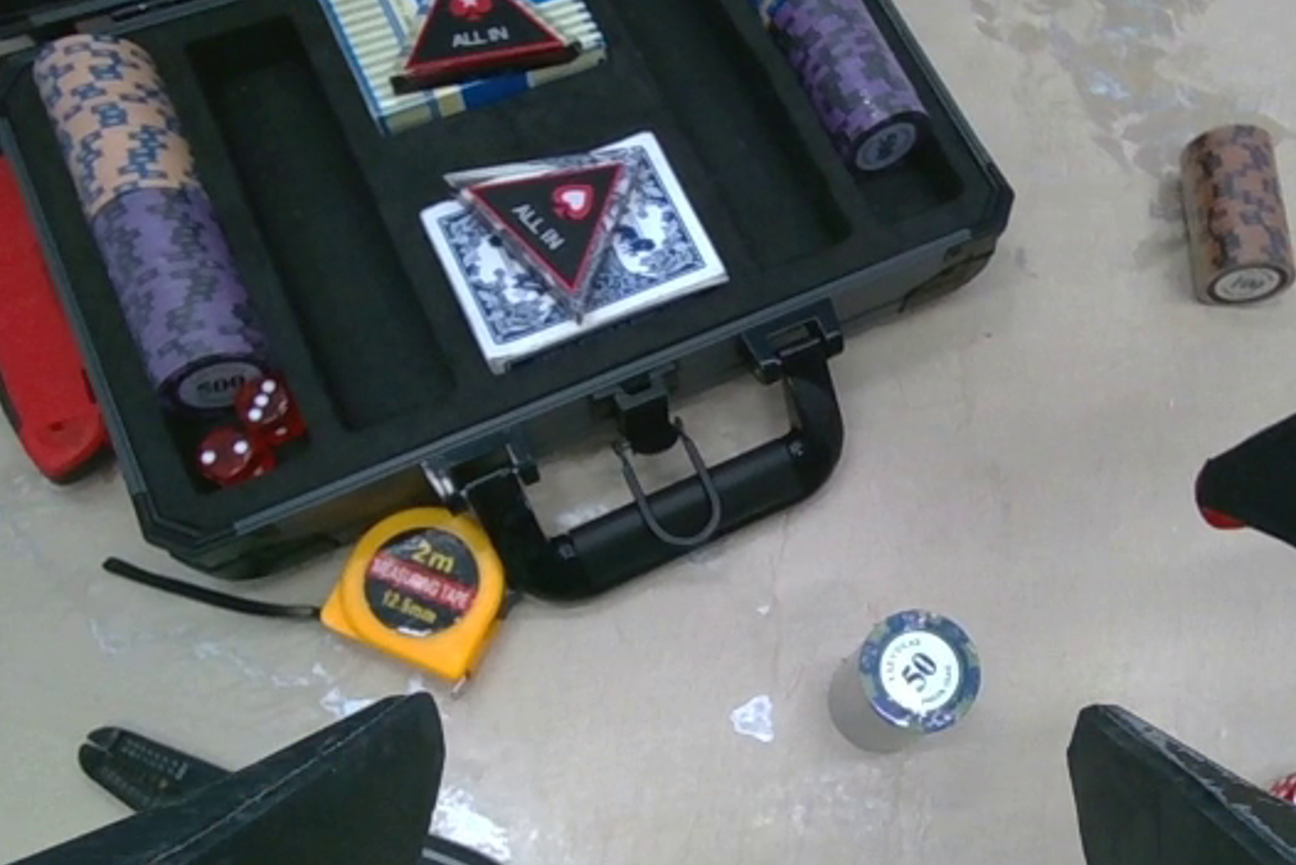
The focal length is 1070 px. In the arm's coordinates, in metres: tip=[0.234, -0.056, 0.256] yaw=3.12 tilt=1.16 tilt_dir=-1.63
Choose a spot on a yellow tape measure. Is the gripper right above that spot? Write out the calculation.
Yellow tape measure: pixel (415, 590)
Where the gripper would land: (712, 829)
Error right in the picture ≈ -0.109 m
Error up in the picture ≈ 0.079 m
Picture right, in the arm's axes = (cos(yaw), sin(yaw)) = (cos(3.12), sin(3.12)) = (-1.000, 0.022)
Picture up, in the arm's axes = (-sin(yaw), cos(yaw)) = (-0.022, -1.000)
Move = error right × picture right + error up × picture up = -0.109 × (-1.000, 0.022) + 0.079 × (-0.022, -1.000) = (0.107, -0.081) m
Target = tip + move = (0.234, -0.056) + (0.107, -0.081) = (0.341, -0.137) m
Distance to move = √(0.107² + (-0.081)²) = 0.134 m
Lined up (within 0.02 m)? 0.134 ≥ 0.02, so no
